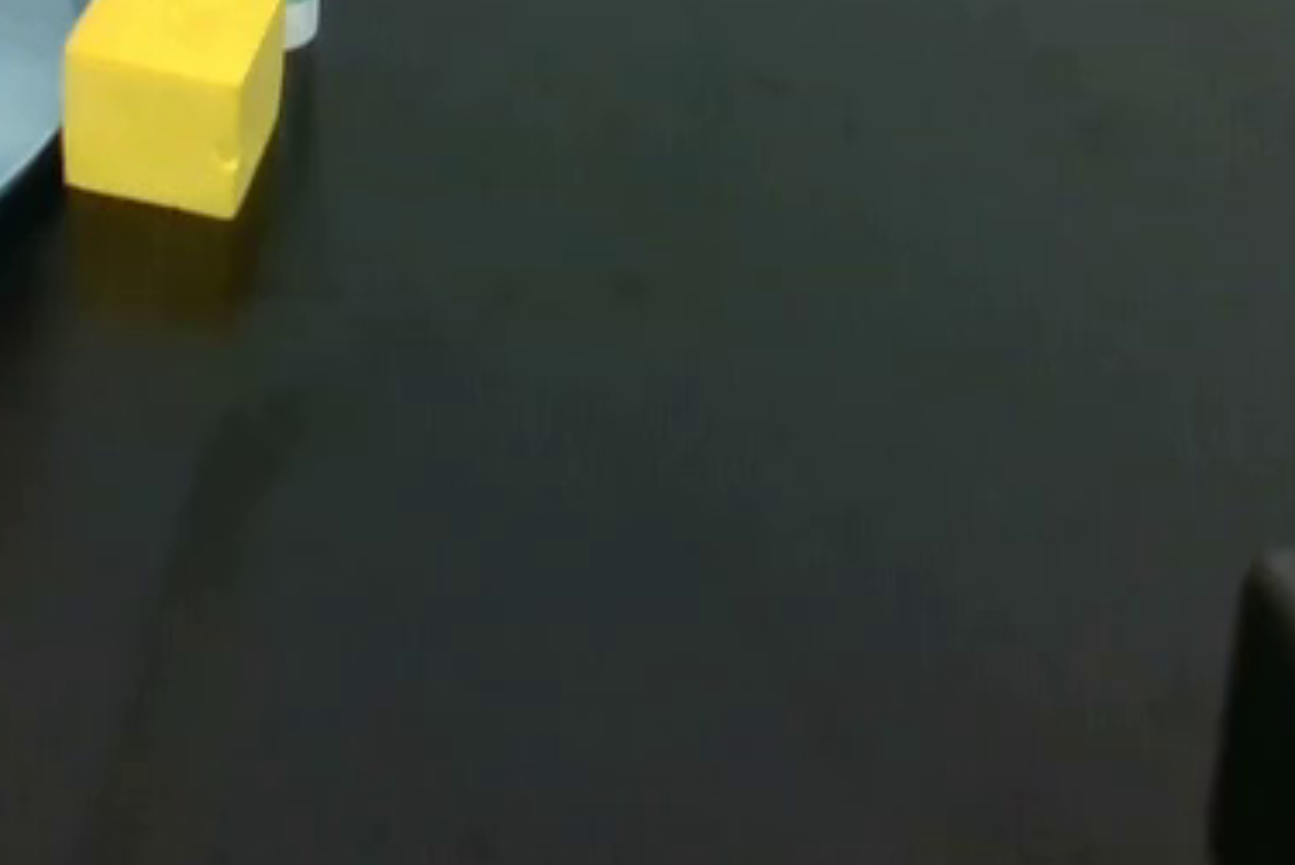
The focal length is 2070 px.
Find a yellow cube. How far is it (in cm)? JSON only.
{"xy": [173, 63], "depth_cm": 36.6}
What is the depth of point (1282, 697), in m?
0.104
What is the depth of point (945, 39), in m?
0.456
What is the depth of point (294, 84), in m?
0.413
